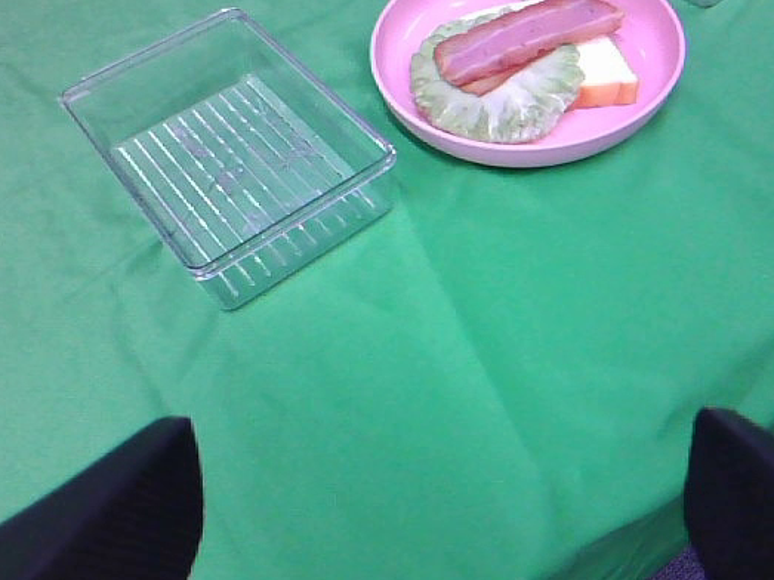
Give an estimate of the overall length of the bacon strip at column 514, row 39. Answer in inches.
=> 5.1 inches
